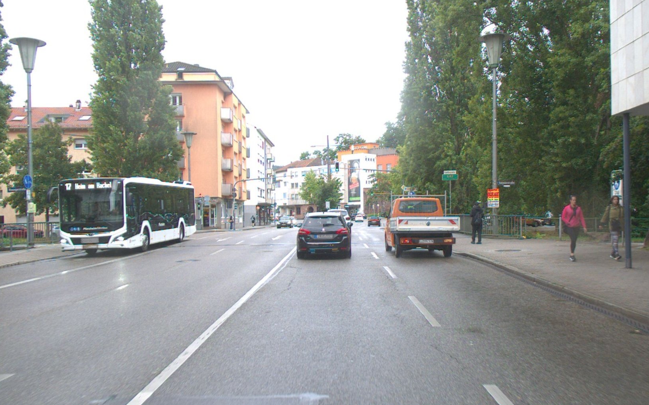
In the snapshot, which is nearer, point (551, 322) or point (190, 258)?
point (551, 322)

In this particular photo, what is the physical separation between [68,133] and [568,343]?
7506 centimetres

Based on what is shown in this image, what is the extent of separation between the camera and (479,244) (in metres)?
24.2

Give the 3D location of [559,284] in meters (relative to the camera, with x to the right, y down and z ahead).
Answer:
(4.59, 1.52, 12.31)

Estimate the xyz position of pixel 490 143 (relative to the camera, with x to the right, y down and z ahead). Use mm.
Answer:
(8703, -2947, 33294)

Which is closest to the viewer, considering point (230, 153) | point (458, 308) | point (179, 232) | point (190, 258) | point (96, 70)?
point (458, 308)

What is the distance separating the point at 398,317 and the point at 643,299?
408 centimetres

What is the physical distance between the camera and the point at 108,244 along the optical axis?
24.8 meters

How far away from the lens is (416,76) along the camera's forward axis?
62.8 metres

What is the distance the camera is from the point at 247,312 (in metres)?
9.76

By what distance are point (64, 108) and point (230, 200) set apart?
23160 mm

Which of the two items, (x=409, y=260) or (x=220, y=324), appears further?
(x=409, y=260)

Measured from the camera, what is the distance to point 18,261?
22.6 metres

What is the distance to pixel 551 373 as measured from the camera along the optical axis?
5.99 m

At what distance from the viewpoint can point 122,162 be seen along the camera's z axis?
61.9 m

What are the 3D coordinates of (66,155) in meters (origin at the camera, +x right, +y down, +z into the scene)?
(-25.77, -4.43, 65.10)

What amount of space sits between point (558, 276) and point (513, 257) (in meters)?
4.31

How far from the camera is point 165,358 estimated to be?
684cm

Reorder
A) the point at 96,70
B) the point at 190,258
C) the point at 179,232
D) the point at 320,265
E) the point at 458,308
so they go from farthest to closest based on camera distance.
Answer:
the point at 96,70, the point at 179,232, the point at 190,258, the point at 320,265, the point at 458,308

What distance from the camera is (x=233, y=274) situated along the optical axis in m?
15.9

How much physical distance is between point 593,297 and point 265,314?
5607 mm

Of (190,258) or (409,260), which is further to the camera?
(190,258)

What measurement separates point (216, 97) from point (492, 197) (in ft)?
163
